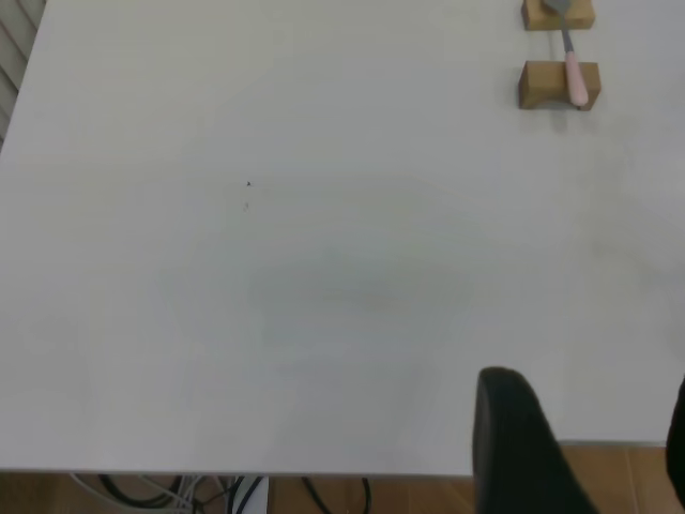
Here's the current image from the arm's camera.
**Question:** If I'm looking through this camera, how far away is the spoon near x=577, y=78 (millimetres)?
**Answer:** 550 millimetres

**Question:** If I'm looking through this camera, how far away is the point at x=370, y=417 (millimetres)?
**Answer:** 470 millimetres

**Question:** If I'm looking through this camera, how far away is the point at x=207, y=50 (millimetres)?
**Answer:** 618 millimetres

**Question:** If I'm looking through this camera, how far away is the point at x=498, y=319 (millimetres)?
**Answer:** 499 millimetres

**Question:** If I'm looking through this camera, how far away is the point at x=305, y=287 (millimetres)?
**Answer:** 514 millimetres

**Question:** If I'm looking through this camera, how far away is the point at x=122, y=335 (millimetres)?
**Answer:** 500 millimetres

